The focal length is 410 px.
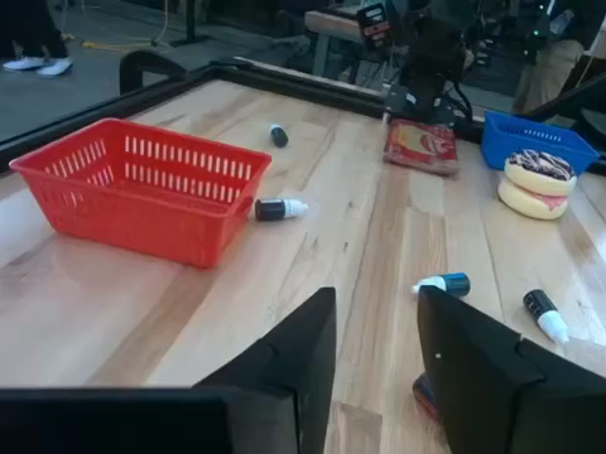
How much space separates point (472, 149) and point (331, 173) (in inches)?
11.66

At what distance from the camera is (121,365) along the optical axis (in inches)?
9.43

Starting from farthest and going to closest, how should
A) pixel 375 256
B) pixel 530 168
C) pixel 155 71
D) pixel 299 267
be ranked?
pixel 155 71, pixel 530 168, pixel 375 256, pixel 299 267

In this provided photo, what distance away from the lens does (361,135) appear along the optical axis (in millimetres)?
615

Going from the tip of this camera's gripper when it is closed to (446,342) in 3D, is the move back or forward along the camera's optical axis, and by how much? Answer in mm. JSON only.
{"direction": "back", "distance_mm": 26}

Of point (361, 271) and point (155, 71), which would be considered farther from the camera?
point (155, 71)

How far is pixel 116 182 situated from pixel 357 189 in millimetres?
243

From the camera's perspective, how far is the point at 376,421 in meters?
0.227

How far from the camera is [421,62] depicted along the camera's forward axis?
2.128ft

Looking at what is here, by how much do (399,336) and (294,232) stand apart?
0.138 m

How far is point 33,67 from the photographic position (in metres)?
3.272

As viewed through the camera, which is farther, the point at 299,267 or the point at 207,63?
the point at 207,63

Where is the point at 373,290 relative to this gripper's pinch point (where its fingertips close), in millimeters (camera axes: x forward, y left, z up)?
(214, -35, -31)

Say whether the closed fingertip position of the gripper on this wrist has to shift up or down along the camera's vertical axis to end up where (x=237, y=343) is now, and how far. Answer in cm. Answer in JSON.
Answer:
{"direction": "down", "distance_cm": 5.3}

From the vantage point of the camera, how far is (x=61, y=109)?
2712mm

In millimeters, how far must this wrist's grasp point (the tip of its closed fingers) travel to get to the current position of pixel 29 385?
208

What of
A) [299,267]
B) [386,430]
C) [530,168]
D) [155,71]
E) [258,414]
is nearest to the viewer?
[258,414]

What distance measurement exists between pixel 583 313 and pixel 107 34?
16.252ft

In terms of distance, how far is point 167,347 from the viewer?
0.254 meters

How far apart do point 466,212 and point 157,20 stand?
5688 millimetres

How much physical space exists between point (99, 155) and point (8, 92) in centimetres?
307.4

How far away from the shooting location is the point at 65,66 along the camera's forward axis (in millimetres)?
3408

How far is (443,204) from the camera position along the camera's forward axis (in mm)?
465

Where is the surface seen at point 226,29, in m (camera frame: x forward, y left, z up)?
(5.360, 0.964, 2.530)

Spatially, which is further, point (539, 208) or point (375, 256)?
point (539, 208)

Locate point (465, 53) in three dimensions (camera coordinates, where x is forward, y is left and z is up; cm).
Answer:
(60.8, -25.0, 26.8)

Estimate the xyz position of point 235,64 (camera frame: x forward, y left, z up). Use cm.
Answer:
(77.3, 12.3, 30.0)
